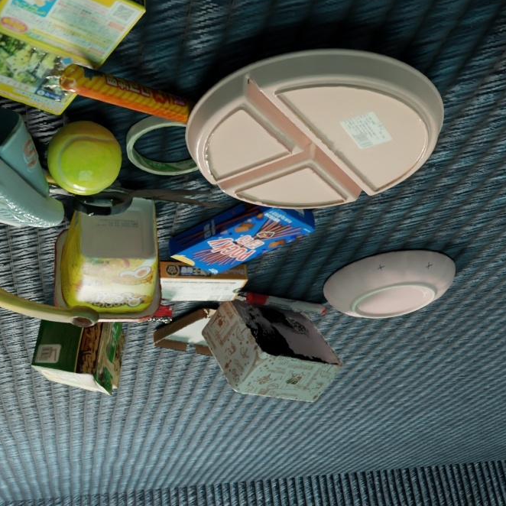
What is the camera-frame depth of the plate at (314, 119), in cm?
62.6
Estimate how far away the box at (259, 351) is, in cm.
107.1
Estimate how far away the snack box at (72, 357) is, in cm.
100.5
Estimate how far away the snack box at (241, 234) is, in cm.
82.7
